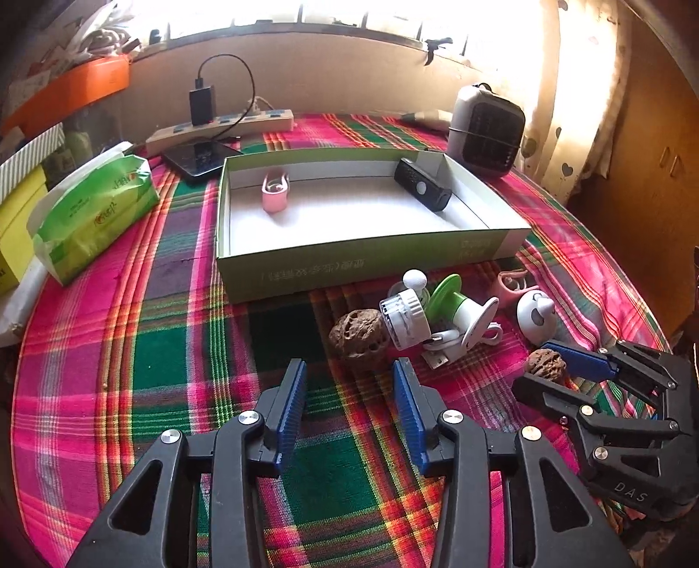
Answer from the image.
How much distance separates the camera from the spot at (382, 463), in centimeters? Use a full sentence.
Looking through the camera, the spot at (382, 463) is about 10.4 centimeters away.
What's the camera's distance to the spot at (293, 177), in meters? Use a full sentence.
Seen from the camera, the spot at (293, 177) lies at a depth of 0.241 meters.
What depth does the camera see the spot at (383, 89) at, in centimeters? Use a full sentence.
In this image, the depth of the spot at (383, 89) is roughly 48.5 centimeters.
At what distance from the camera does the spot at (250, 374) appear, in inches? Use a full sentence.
The depth of the spot at (250, 374) is 4.9 inches.
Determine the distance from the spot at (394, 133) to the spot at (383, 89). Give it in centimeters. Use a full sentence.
The segment joining the spot at (394, 133) and the spot at (383, 89) has a length of 19.4 centimeters.
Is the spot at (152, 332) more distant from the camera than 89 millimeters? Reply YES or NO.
YES
